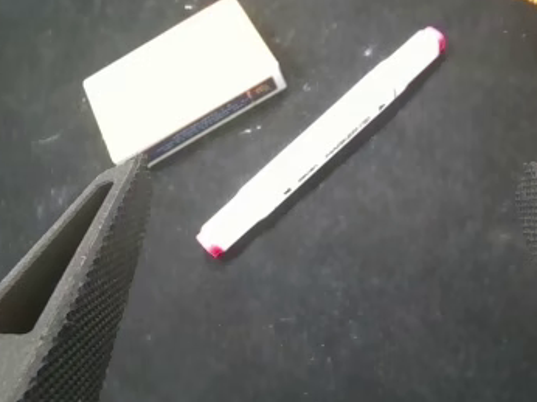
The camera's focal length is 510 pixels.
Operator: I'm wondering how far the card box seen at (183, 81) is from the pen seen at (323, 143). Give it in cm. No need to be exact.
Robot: Approx. 8 cm.
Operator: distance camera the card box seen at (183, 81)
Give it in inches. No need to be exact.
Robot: Approx. 10 in.
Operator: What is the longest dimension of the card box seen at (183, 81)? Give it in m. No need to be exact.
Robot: Approx. 0.09 m.
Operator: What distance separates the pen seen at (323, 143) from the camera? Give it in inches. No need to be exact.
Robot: Approx. 9 in.
